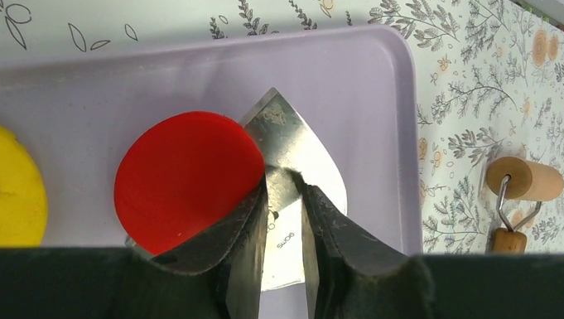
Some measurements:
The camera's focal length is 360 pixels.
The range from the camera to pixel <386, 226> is 25.6 cm.
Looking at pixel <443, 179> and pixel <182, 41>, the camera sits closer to pixel <182, 41>.
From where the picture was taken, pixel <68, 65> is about 12.6 cm away.
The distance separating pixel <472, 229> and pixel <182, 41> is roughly 32.2 cm.
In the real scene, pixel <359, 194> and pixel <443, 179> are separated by 10.9 cm, point to point.
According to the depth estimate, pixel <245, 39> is 15.9 cm from the camera.
